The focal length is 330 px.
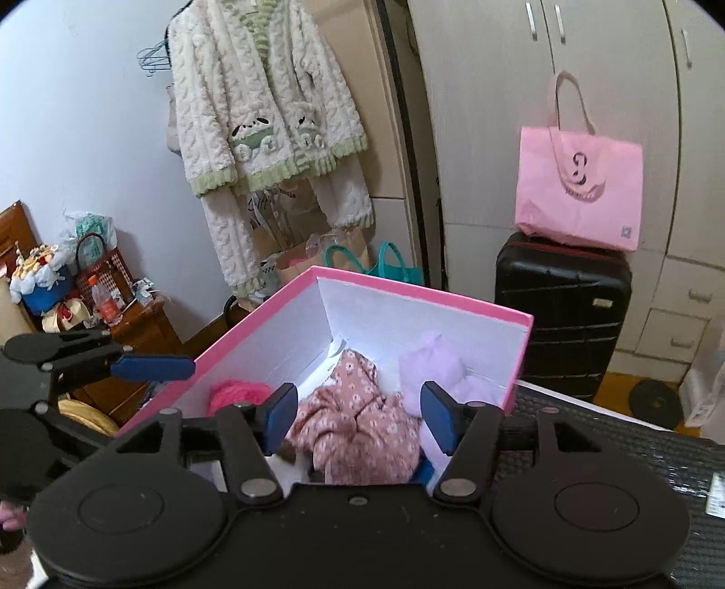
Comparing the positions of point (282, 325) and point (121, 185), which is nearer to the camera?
point (282, 325)

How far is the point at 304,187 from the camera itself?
1252 mm

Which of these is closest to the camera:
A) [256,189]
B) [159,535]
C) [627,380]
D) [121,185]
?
[159,535]

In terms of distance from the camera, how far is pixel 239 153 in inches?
30.39

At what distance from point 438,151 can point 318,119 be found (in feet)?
1.230

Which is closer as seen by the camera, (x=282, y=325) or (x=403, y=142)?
(x=282, y=325)

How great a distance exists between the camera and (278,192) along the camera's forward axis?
133.9 centimetres

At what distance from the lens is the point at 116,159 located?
0.971 m

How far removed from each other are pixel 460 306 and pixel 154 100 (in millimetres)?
1467

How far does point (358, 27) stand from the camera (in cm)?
78.7

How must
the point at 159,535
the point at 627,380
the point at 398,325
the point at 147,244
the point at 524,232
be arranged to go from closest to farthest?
1. the point at 159,535
2. the point at 398,325
3. the point at 524,232
4. the point at 627,380
5. the point at 147,244

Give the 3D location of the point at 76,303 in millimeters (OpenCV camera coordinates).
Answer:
(-953, -36, 856)

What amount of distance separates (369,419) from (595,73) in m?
0.901

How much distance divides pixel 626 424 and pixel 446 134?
84.0 cm

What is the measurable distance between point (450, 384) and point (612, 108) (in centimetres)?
83.8

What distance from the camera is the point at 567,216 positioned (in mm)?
647

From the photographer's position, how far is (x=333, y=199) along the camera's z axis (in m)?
1.146

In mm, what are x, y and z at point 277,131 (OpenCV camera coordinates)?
(-215, -492, 800)

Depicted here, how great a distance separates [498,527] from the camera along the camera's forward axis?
43 mm

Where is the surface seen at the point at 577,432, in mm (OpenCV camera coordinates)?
(57, 31, 70)

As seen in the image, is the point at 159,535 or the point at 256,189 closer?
the point at 159,535

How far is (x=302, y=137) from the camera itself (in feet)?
2.866

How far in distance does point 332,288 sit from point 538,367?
2.390 feet
